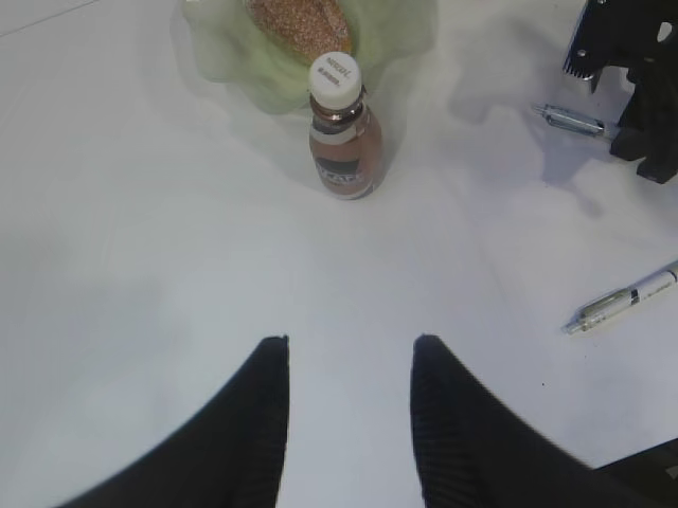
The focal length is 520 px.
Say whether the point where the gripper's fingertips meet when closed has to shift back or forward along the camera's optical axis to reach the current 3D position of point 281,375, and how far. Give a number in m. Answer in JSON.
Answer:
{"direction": "back", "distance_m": 0.018}

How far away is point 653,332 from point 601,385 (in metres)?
0.059

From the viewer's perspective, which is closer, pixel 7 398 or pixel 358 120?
pixel 358 120

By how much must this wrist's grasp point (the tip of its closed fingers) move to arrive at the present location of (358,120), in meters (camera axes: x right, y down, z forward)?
(0.010, -0.110, 0.229)

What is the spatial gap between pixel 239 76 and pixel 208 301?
0.659 ft

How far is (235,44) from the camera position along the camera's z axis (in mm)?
497

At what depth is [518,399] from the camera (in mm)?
412

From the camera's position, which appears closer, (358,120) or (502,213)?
(358,120)

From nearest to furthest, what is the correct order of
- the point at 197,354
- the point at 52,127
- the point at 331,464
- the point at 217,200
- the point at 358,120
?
1. the point at 358,120
2. the point at 331,464
3. the point at 197,354
4. the point at 217,200
5. the point at 52,127

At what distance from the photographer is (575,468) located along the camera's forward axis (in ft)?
0.232

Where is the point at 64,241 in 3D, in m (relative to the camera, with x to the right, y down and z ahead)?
(-0.254, 0.004, 0.484)

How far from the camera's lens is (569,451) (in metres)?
0.400

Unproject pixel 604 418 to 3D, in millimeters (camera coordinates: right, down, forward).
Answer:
(202, 139, 402)

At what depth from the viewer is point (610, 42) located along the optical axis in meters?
0.315

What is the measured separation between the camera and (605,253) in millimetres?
433

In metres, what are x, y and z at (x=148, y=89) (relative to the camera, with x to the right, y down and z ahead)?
(-0.187, -0.145, 0.515)

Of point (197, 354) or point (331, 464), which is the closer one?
point (331, 464)

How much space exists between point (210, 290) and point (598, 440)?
333 millimetres

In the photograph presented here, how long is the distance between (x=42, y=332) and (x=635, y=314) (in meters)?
0.499

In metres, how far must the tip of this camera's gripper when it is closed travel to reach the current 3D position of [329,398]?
0.321

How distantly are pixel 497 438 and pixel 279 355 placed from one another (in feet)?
0.155

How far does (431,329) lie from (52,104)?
0.427 meters

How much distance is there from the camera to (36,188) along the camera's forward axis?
0.501m

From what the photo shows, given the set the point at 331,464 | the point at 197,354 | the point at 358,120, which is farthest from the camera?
the point at 197,354

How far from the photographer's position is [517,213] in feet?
1.470

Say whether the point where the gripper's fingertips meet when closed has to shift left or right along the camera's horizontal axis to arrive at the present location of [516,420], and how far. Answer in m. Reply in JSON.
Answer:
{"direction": "right", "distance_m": 0.026}

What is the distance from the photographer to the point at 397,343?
431mm
